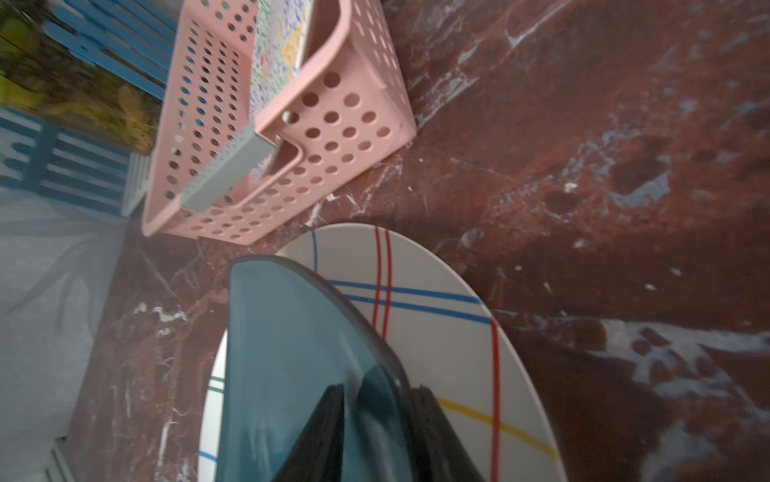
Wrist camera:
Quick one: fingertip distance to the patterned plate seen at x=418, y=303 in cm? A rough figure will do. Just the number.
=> 6
